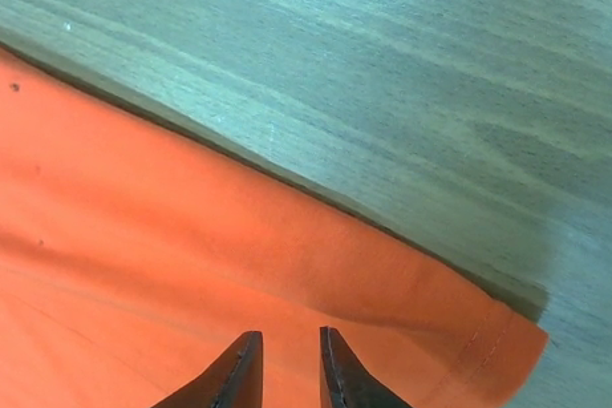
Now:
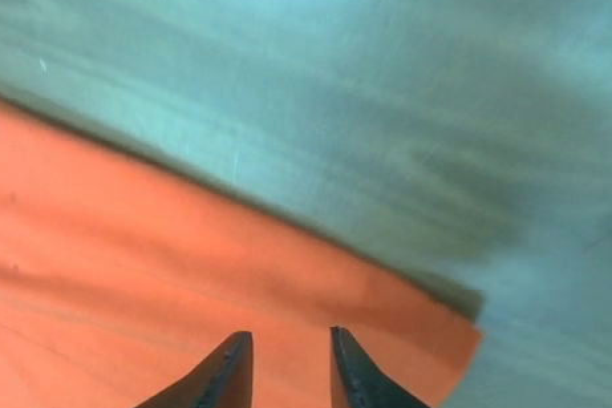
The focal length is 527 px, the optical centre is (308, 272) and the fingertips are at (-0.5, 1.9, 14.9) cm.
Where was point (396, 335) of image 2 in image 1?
[448, 333]
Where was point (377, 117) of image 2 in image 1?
[433, 84]
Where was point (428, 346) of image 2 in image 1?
[483, 346]
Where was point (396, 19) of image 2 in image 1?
out of view
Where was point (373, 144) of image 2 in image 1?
[427, 115]
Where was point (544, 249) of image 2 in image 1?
out of view
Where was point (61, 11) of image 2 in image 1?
out of view
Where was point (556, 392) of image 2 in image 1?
out of view
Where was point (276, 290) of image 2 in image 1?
[312, 279]
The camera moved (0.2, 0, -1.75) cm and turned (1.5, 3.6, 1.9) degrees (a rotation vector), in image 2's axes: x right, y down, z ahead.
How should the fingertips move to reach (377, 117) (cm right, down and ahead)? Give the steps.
Match in image 1: (433, 84)
Lens distortion: small
With the camera's turn undone = (433, 84) rotated by (-1.5, -3.6, -1.9) degrees = (392, 98)
Shift in y = 98 − 117 = -19 px
Pixels from centre = 98 − 272 = -174 px
Depth = (focal length × move down − pixels from centre × move ahead) / shift = (527 × 0 − (-174) × (-1.75)) / (-19) = (0 − 304.5) / (-19) = -304.5 / (-19) = 16.0 cm
Right of the camera = (x − centre x) × depth / focal length = (377 − 308) × 16.0 / 527 = 2.1 cm
Down from the camera = (y − centre y) × depth / focal length = (117 − 272) × 16.0 / 527 = -4.7 cm
From the fingertips = (right, down, depth) − fingertips = (2.1, -4.7, 16.0) − (-0.5, 1.9, 14.9) = (2.6, -6.6, 1.1) cm
Would closing now pinch that exact spot? no
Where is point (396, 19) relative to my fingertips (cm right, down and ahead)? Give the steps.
Match in image 1: out of view, so can't triangulate
Estimated depth ≈ 15.1 cm
Right of the camera = (x − centre x) × depth / focal length = (396 − 308) × 15.1 / 527 = 2.5 cm
Down from the camera = (y − centre y) × depth / focal length = (19 − 272) × 15.1 / 527 = -7.2 cm
From the fingertips = (right, down, depth) − fingertips = (2.5, -7.2, 15.1) − (-0.5, 1.9, 14.9) = (3.0, -9.1, 0.2) cm
Would closing now pinch that exact spot? no
